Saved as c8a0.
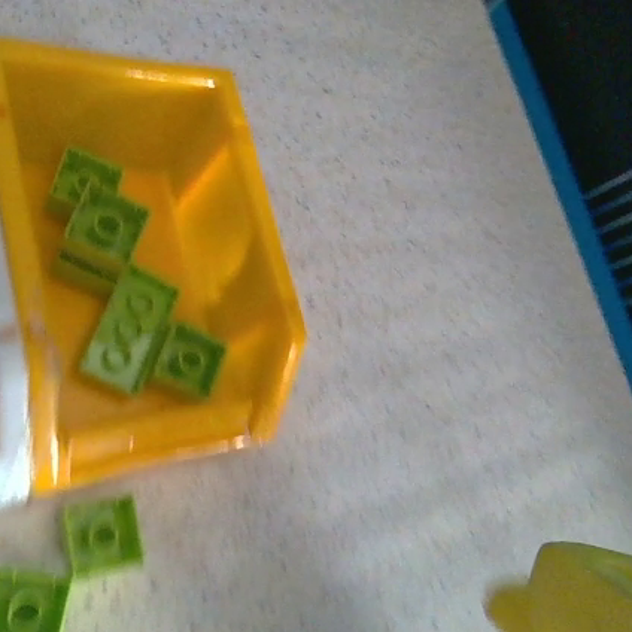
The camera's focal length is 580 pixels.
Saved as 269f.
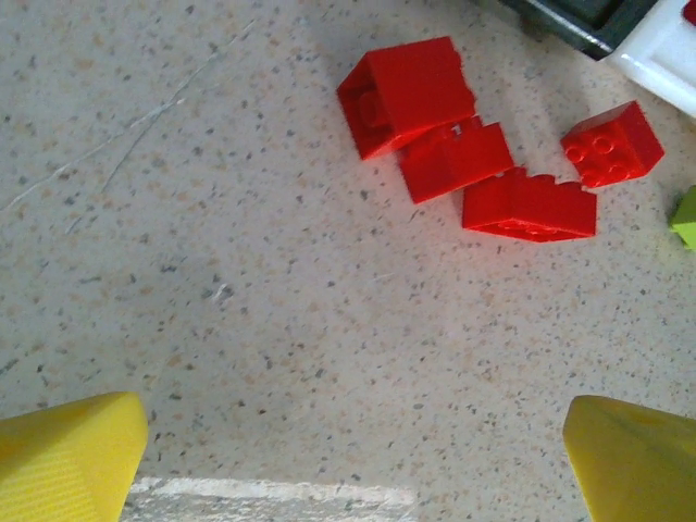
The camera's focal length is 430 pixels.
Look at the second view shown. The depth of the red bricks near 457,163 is 158 millimeters.
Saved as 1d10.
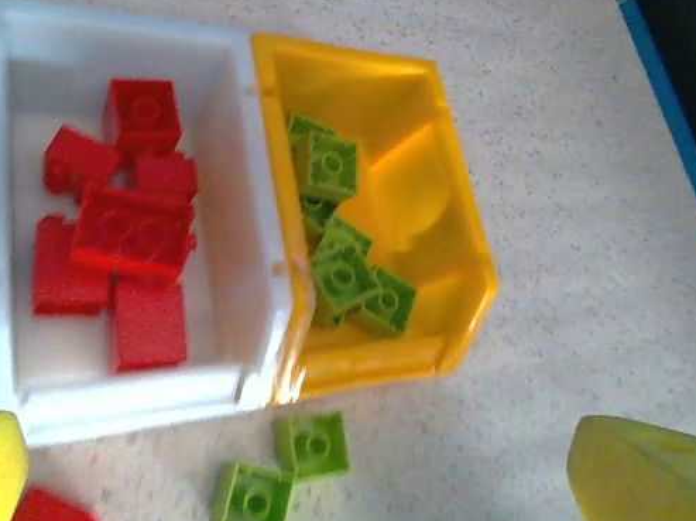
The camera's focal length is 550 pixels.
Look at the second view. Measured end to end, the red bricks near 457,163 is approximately 42 millimeters.
